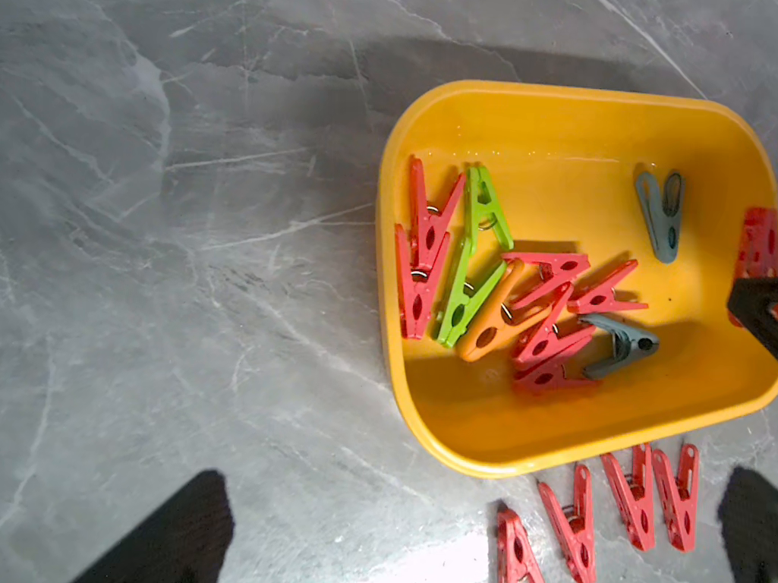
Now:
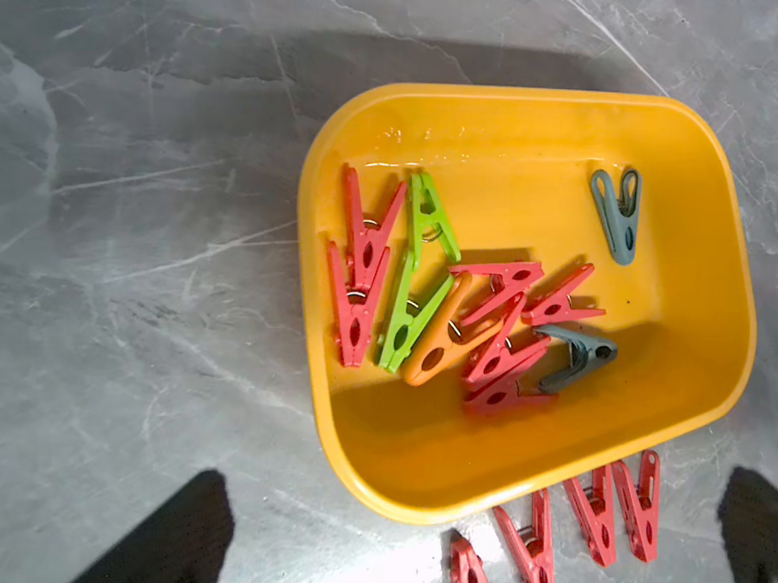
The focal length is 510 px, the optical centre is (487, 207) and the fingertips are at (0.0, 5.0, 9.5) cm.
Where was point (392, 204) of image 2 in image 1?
[452, 194]
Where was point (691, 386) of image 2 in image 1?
[727, 381]
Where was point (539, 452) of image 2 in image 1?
[582, 427]
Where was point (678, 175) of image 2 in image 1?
[722, 180]
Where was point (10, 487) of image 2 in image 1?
[122, 422]
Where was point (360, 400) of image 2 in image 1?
[421, 370]
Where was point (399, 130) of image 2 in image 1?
[460, 125]
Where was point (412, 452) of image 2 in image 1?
[466, 421]
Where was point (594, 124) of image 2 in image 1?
[642, 126]
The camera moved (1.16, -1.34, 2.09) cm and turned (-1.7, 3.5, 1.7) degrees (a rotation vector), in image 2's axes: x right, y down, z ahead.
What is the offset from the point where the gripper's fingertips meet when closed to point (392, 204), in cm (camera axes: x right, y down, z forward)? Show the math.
In image 1: (452, 194)
Lens distortion: small
Corrected for the turn = (452, 194) rotated by (1.7, -3.5, -1.7) degrees = (420, 180)
Shift in x = 420 - 392 = 28 px
Pixels from centre = 420 - 487 = -67 px
Depth = (focal length · move right - pixels from centre · move ahead) / shift = (510 · 1.16 - (-67) · 2.09) / 28 = (591.6 - (-140.03)) / 28 = 731.63 / 28 = 26.1 cm
Right of the camera = (x - centre x) · depth / focal length = (392 - 487) · 26.1 / 510 = -4.9 cm
Down from the camera = (y - centre y) · depth / focal length = (204 - 207) · 26.1 / 510 = -0.2 cm
From the fingertips = (right, down, depth) - fingertips = (-4.9, -0.2, 26.1) - (0.0, 5.0, 9.5) = (-4.9, -5.2, 16.6) cm
Between the fingers? no
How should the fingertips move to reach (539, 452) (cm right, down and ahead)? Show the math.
In image 1: (582, 427)
Lens distortion: small
Corrected for the turn = (582, 427) rotated by (1.7, -3.5, -1.7) degrees = (555, 405)
Shift in y = 405 - 452 = -47 px
Pixels from centre = 405 - 207 = 198 px
Depth = (focal length · move down - pixels from centre · move ahead) / shift = (510 · (-1.34) - 198 · 2.09) / (-47) = (-683.4 - 413.82) / (-47) = -1097.22 / (-47) = 23.3 cm
Right of the camera ≈ 2.4 cm
Down from the camera ≈ 10.5 cm
From the fingertips = (right, down, depth) - fingertips = (2.4, 10.5, 23.3) - (0.0, 5.0, 9.5) = (2.4, 5.5, 13.8) cm
Between the fingers? no
